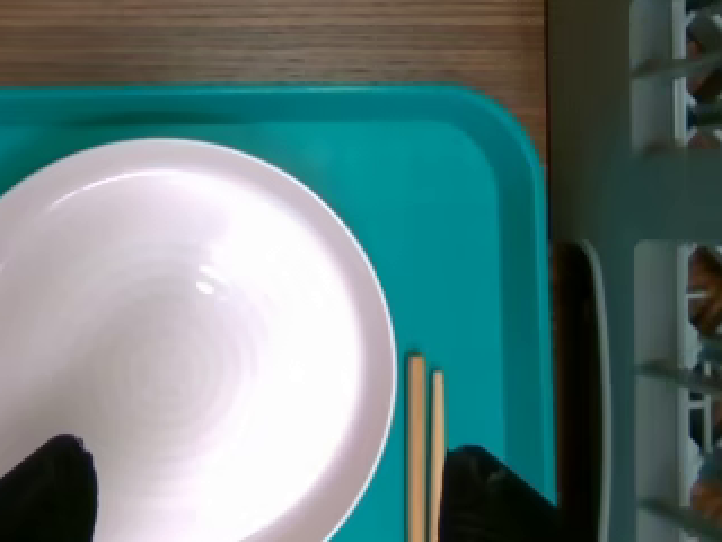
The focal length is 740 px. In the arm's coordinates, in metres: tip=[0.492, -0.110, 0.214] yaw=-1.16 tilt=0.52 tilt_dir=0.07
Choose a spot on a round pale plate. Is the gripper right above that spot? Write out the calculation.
Round pale plate: pixel (156, 315)
Spot straight below the gripper: (171, 310)
Gap right in the image ≈ -0.006 m
Gap up in the image ≈ -0.003 m
Image right, in the arm's axes = (cos(yaw), sin(yaw)) = (cos(-1.16), sin(-1.16)) = (0.399, -0.917)
Image up, in the arm's axes = (-sin(yaw), cos(yaw)) = (0.917, 0.399)
Move = gap right × image right + gap up × image up = -0.006 × (0.399, -0.917) + (-0.003) × (0.917, 0.399) = (-0.005, 0.004) m
Goal = tip + move = (0.492, -0.110) + (-0.005, 0.004) = (0.487, -0.106) m
Distance to move = √((-0.005)² + 0.004²) = 0.006 m
Lined up (within 0.02 m)? 0.006 < 0.02, so yes
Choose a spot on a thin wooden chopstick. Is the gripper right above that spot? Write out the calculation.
Thin wooden chopstick: pixel (436, 385)
Spot straight below the gripper: (171, 310)
Gap right in the image ≈ 0.115 m
Gap up in the image ≈ -0.034 m
Image right, in the arm's axes = (cos(yaw), sin(yaw)) = (cos(-1.16), sin(-1.16)) = (0.399, -0.917)
Image up, in the arm's axes = (-sin(yaw), cos(yaw)) = (0.917, 0.399)
Move = gap right × image right + gap up × image up = 0.115 × (0.399, -0.917) + (-0.034) × (0.917, 0.399) = (0.015, -0.119) m
Goal = tip + move = (0.492, -0.110) + (0.015, -0.119) = (0.507, -0.229) m
Distance to move = √(0.015² + (-0.119)²) = 0.120 m
Lined up (within 0.02 m)? 0.120 ≥ 0.02, so no
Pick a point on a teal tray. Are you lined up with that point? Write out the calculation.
Teal tray: pixel (416, 156)
Spot straight below the gripper: (171, 310)
Gap right in the image ≈ 0.105 m
Gap up in the image ≈ 0.066 m
Image right, in the arm's axes = (cos(yaw), sin(yaw)) = (cos(-1.16), sin(-1.16)) = (0.399, -0.917)
Image up, in the arm's axes = (-sin(yaw), cos(yaw)) = (0.917, 0.399)
Move = gap right × image right + gap up × image up = 0.105 × (0.399, -0.917) + 0.066 × (0.917, 0.399) = (0.102, -0.070) m
Goal = tip + move = (0.492, -0.110) + (0.102, -0.070) = (0.594, -0.180) m
Distance to move = √(0.102² + (-0.070)²) = 0.124 m
Lined up (within 0.02 m)? 0.124 ≥ 0.02, so no
